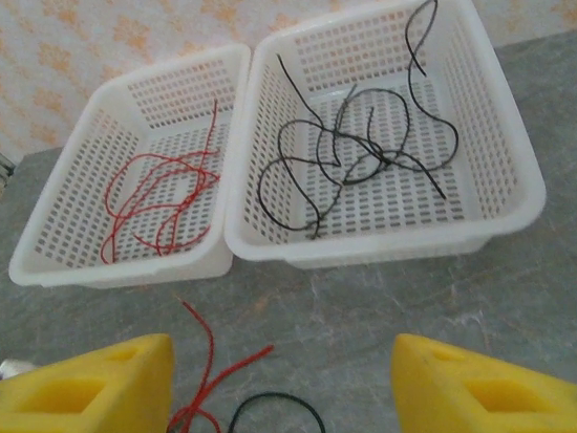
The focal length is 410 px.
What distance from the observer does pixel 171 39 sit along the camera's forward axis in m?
0.571

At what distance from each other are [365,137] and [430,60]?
5.45 inches

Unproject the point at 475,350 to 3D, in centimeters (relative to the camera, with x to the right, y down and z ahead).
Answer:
(16.0, 11.4, 35.5)

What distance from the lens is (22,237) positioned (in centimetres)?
47.0

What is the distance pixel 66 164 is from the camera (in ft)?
1.761

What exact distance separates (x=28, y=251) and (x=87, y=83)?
312mm

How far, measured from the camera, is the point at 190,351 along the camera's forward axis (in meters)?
0.441

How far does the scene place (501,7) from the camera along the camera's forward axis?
0.505 m

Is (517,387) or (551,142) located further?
(551,142)

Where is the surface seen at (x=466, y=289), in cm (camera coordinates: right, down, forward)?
(16.5, 6.8, 38.5)

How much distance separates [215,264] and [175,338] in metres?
0.096

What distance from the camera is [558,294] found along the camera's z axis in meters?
0.359

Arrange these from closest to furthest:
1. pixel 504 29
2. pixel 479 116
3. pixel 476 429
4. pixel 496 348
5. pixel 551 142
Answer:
pixel 476 429 → pixel 496 348 → pixel 479 116 → pixel 551 142 → pixel 504 29

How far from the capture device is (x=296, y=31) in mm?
533

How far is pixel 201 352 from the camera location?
1.431 ft

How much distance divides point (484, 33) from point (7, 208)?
2.541 feet

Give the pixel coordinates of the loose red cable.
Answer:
(205, 376)

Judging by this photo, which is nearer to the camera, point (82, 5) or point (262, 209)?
point (262, 209)
